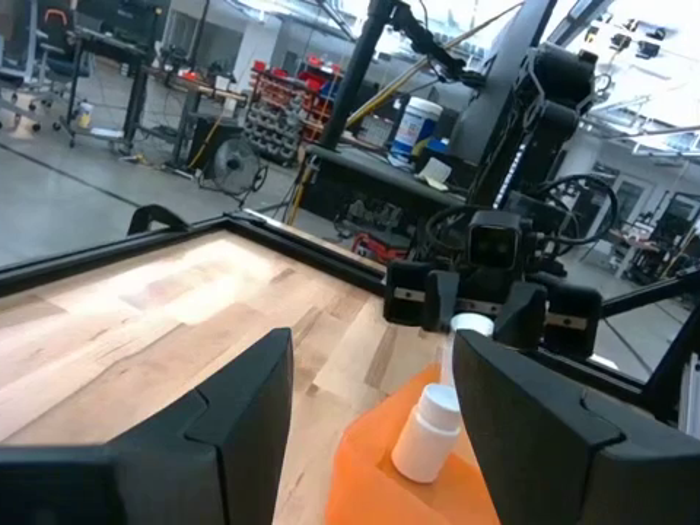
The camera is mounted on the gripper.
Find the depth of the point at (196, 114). The point at (196, 114) sits about 411.0 cm away.
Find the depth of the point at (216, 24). The point at (216, 24) sits about 447.9 cm away.
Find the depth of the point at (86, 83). The point at (86, 83) sits about 454.9 cm away.
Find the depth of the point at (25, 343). The point at (25, 343) sits about 38.6 cm away.
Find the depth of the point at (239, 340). The point at (239, 340) sits about 51.6 cm away.
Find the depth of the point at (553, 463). The point at (553, 463) sits about 6.8 cm away.
